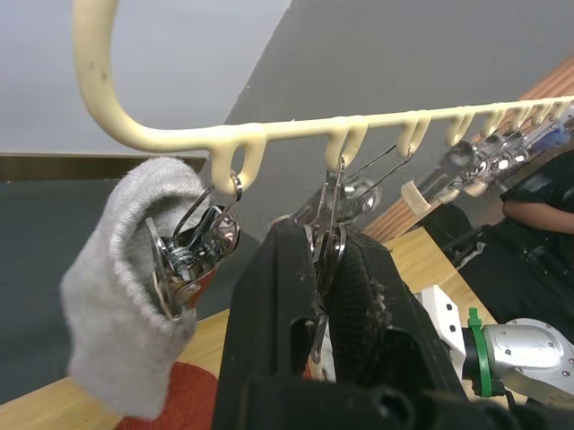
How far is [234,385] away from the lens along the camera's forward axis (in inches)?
2.30

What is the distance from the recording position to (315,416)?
1.81 inches

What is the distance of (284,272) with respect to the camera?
2.76 inches

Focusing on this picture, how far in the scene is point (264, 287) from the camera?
0.07 meters

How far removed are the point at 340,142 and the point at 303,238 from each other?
0.03 metres

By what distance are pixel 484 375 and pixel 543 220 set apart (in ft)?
2.77

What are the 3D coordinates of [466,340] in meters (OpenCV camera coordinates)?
(0.161, 0.113, 0.314)

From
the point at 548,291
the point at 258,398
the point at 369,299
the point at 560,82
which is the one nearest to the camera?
the point at 258,398

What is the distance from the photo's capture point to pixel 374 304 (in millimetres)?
67

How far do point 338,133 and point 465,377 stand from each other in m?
0.31

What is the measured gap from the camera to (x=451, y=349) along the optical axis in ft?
0.99

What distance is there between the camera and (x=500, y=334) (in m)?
0.32

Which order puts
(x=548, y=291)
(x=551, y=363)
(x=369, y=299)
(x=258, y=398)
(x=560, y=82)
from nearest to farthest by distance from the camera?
(x=258, y=398)
(x=369, y=299)
(x=551, y=363)
(x=560, y=82)
(x=548, y=291)

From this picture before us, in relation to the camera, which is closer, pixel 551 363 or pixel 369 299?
pixel 369 299

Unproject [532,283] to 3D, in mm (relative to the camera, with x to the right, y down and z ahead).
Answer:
(668, 189, 954)

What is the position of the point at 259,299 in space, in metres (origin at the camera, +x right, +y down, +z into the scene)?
(-0.005, 0.016, 0.065)

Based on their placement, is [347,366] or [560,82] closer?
[347,366]

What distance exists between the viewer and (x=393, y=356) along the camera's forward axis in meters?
0.07

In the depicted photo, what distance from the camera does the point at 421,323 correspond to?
0.214ft

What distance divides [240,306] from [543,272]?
1149mm

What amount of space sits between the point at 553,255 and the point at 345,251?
1128 mm

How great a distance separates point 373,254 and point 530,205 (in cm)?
108.6

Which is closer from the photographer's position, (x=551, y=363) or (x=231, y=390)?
(x=231, y=390)
